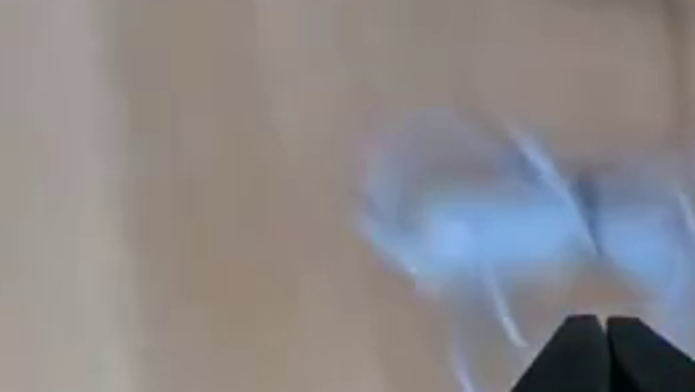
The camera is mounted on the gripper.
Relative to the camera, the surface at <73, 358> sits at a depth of 28.2 centimeters.
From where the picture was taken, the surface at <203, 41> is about 28.6 centimeters away.
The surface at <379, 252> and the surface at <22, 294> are 10.7 centimeters apart.
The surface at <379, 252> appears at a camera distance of 28.8 centimeters.
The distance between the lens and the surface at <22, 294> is 28.1 centimeters.
